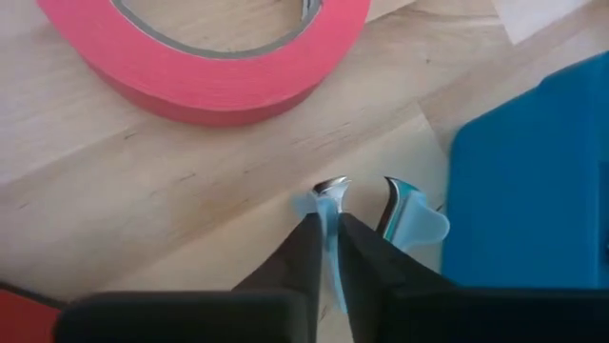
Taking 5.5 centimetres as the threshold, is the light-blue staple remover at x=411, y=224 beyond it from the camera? yes
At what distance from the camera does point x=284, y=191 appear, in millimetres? It's about 131 millimetres away.
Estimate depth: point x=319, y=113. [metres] That's 0.139 metres.
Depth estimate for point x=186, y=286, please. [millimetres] Looks like 117 millimetres.
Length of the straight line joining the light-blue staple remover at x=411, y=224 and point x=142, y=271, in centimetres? Just about 11.0 centimetres.
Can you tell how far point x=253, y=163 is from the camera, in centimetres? 12.9 centimetres from the camera.
